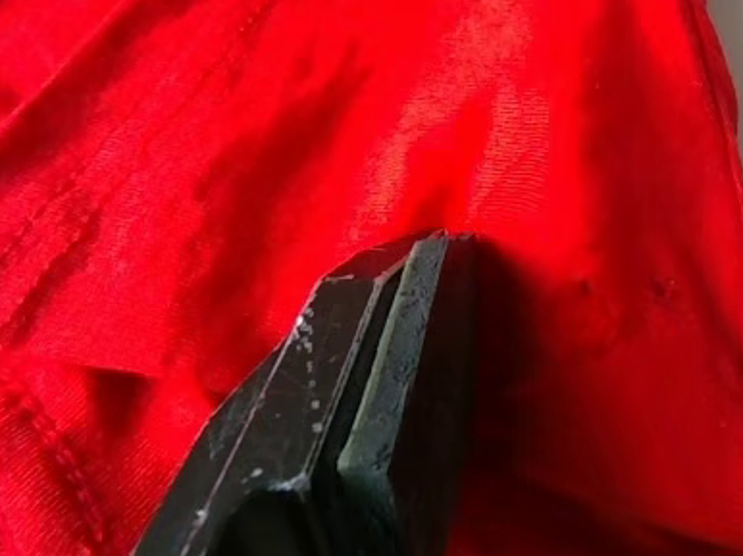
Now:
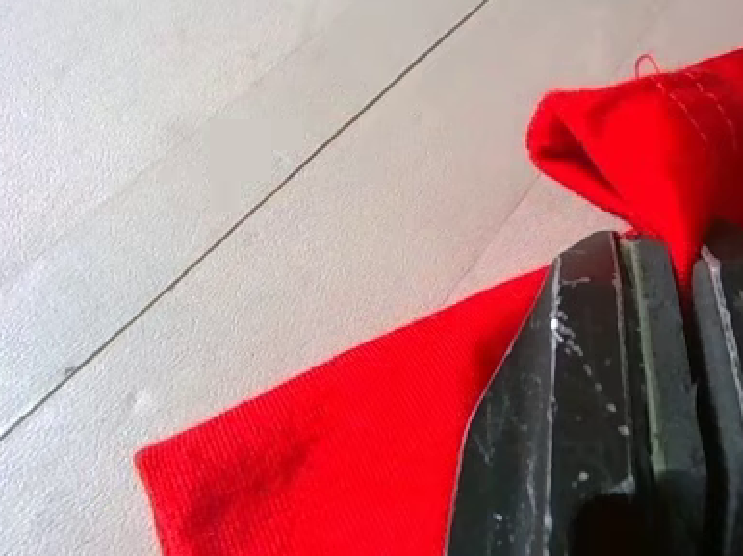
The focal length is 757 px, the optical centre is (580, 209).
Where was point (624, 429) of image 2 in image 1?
on the gripper
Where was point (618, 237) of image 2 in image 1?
on the gripper
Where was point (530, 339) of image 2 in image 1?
on the gripper
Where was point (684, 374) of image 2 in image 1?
on the gripper
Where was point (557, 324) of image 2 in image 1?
on the gripper
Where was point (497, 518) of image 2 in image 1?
on the gripper
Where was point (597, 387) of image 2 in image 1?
on the gripper
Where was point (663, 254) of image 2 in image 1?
on the gripper
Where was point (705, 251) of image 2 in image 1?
on the gripper
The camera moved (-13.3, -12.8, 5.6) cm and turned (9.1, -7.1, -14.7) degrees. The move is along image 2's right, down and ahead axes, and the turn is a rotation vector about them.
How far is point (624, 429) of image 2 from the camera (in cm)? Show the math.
Match in image 1: it moves with the camera, so can't triangulate
Depth by eye ≈ 5.9 cm
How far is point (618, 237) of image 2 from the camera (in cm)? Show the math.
Match in image 1: it moves with the camera, so can't triangulate
Depth by eye ≈ 8.3 cm
